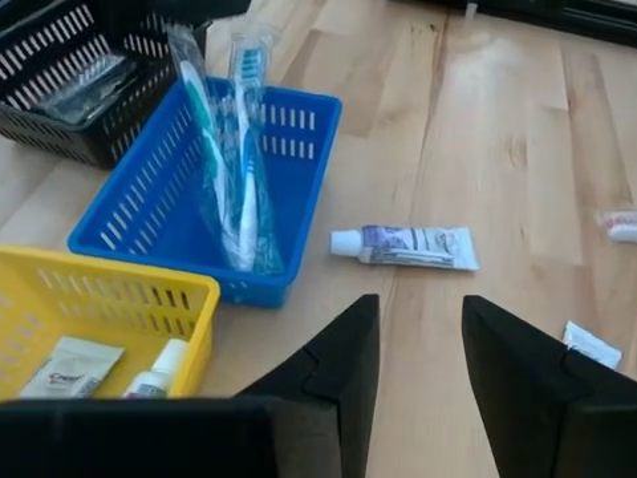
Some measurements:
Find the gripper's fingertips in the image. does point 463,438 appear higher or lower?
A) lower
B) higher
A
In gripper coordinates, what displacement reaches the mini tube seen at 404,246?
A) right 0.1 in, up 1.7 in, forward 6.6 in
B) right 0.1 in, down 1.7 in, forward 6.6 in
B
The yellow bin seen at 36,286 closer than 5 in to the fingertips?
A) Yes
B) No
B
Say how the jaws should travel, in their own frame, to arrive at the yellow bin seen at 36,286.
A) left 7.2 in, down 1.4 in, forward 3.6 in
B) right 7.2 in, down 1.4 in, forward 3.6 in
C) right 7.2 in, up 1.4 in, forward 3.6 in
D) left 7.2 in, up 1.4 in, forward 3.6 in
A
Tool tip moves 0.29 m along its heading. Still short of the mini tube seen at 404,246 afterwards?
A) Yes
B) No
B
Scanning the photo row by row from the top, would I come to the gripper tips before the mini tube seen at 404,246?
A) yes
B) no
B
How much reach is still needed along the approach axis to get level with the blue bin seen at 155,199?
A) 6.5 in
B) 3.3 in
A
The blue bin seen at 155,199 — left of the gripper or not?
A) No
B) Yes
B
